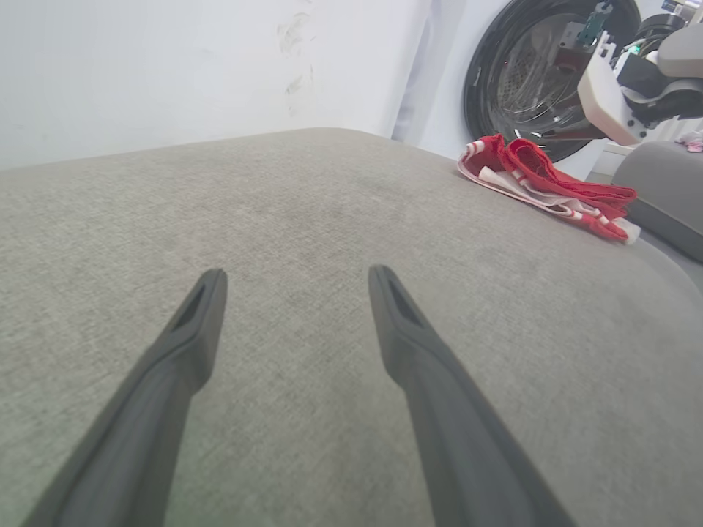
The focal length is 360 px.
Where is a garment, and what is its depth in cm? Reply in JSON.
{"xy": [542, 184], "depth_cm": 34.9}
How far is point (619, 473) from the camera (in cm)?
12.7
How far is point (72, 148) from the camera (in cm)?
43.9
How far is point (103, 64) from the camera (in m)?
0.42
